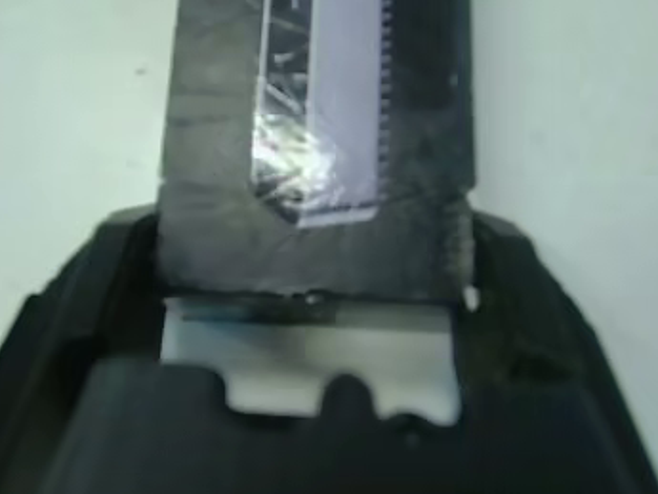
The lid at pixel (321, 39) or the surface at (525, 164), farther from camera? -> The surface at (525, 164) is further away.
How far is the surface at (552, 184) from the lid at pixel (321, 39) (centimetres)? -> That's roughly 6.3 cm.
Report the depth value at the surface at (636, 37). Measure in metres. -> Approximately 0.141 m.
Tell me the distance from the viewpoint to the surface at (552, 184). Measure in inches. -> Depth: 5.1 in.
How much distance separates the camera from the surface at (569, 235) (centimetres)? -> 12.6 cm from the camera.
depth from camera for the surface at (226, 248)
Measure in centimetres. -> The camera is 9.3 cm from the surface at (226, 248).
